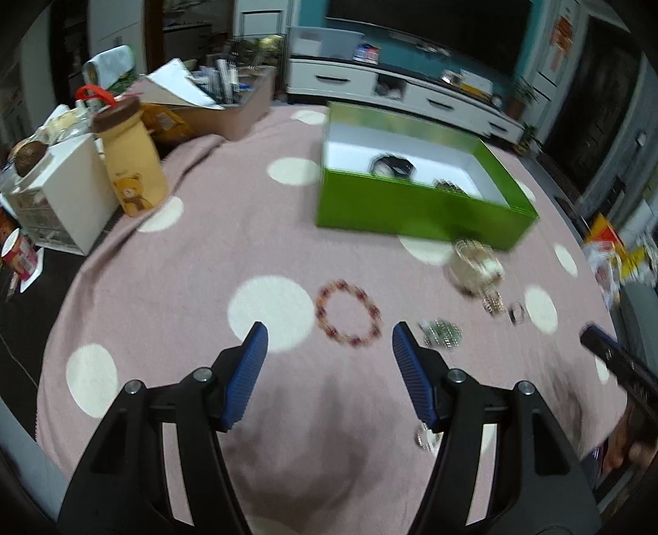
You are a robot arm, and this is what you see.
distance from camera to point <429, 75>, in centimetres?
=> 156.6
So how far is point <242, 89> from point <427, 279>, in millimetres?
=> 413
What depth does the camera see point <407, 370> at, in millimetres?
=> 93
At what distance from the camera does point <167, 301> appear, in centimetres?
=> 19.2
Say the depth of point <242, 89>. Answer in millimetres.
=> 343
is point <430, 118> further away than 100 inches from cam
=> No.
